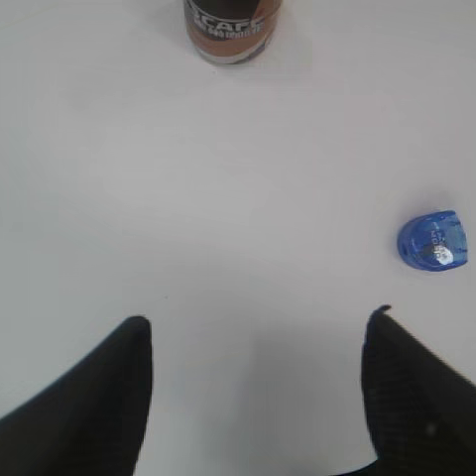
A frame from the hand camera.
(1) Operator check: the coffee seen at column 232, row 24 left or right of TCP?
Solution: left
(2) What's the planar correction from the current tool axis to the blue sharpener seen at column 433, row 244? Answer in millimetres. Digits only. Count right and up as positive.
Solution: [+111, -50]
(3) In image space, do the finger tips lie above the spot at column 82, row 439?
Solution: yes
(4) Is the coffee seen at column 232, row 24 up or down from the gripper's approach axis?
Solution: up
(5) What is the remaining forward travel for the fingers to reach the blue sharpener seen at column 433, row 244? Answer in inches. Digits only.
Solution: 7.1
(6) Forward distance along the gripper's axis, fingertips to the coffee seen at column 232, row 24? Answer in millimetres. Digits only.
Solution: 176
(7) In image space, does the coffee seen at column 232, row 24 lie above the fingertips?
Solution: yes
